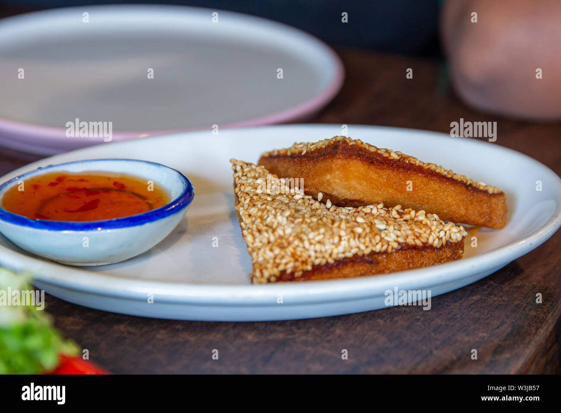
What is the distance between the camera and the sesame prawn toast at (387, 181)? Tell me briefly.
Looks like 32.3 centimetres.
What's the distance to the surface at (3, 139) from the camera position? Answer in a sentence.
It's about 41.2 centimetres away.
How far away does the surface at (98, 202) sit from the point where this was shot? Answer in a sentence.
That's 31.9 centimetres.
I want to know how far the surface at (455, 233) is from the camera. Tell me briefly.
About 31.3 centimetres from the camera.
